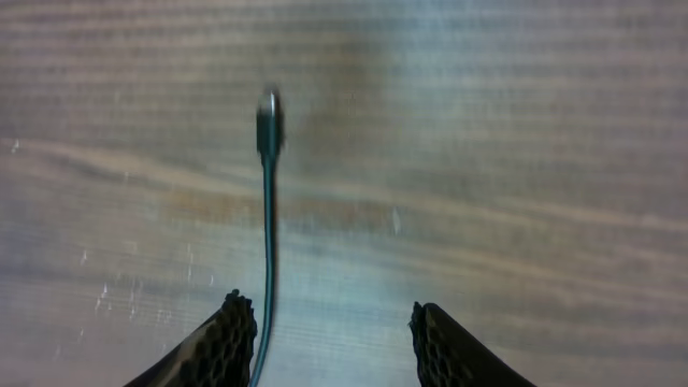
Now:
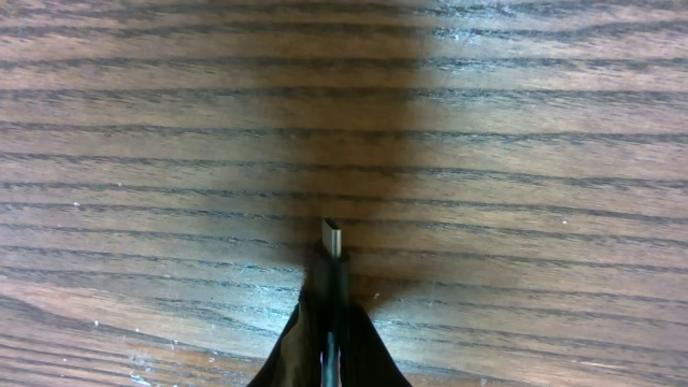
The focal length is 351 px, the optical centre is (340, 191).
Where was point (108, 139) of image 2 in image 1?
[135, 57]
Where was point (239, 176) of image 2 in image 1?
[206, 76]
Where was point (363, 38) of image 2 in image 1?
out of view
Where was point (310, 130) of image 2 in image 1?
[242, 48]
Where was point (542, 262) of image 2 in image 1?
[377, 123]
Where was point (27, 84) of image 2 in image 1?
[93, 27]
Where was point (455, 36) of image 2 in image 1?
out of view
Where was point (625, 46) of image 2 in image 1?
out of view
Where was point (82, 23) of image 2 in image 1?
out of view
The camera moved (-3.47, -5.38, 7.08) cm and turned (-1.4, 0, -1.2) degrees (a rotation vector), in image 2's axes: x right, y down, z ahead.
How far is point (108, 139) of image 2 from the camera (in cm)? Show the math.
In image 1: (135, 57)
Lens distortion: small
Corrected for the turn = (135, 57) rotated by (1.4, 0, 1.2) degrees = (136, 43)
Disparity in y = 43 − 139 = -96 px
Pixels from centre = 43 − 191 = -148 px
Depth = (focal length × move down − pixels from centre × move ahead) / disparity = (351 × (-5.38) − (-148) × 7.08) / (-96) = (-1888.38 − (-1047.84)) / (-96) = -840.54 / (-96) = 8.8 cm
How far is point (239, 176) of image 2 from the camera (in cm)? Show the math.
In image 1: (206, 76)
Lens distortion: small
Corrected for the turn = (206, 76) rotated by (1.4, 0, 1.2) degrees = (207, 64)
Disparity in y = 64 − 176 = -112 px
Pixels from centre = 64 − 191 = -127 px
Depth = (focal length × move down − pixels from centre × move ahead) / disparity = (351 × (-5.38) − (-127) × 7.08) / (-112) = (-1888.38 − (-899.16)) / (-112) = -989.22 / (-112) = 8.8 cm
